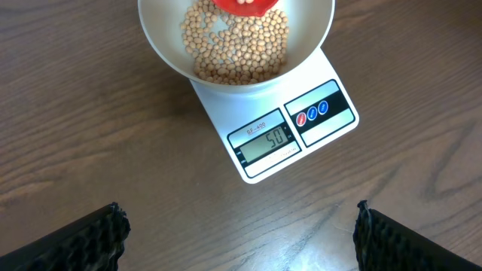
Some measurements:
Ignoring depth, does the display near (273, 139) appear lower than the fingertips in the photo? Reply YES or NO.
NO

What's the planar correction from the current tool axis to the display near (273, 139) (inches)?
right by 1.3 in, down by 2.0 in

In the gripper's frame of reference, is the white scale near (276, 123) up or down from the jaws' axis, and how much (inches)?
down by 1.4 in

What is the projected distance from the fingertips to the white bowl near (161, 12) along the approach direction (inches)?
7.1 in

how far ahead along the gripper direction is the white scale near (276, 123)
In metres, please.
0.181 m

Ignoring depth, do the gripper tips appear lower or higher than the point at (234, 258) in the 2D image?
higher

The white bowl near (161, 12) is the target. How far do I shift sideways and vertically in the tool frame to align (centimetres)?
left by 7.5 cm, up by 7.6 cm

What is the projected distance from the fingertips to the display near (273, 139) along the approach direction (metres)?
0.172 m

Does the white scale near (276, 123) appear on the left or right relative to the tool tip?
right

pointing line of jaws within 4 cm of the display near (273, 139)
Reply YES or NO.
NO

